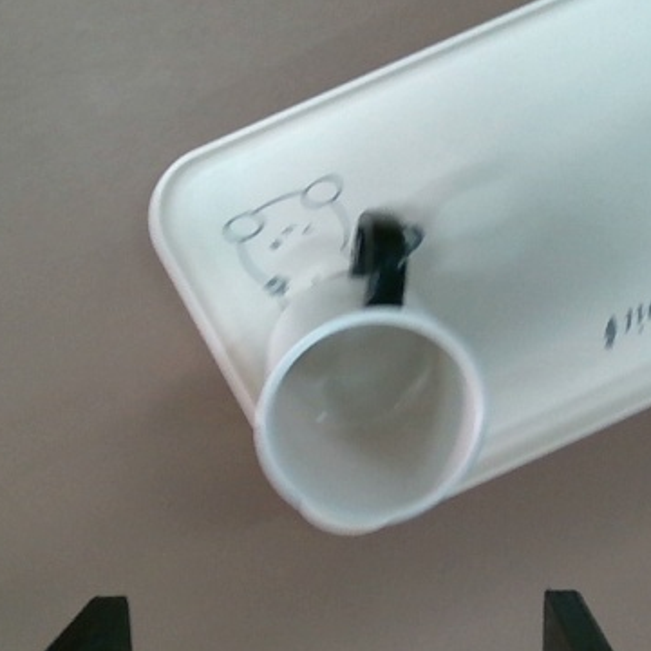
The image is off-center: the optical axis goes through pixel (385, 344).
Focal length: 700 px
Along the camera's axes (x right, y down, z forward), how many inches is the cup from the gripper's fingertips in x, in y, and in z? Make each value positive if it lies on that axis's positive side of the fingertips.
(0.1, -1.0, 8.3)

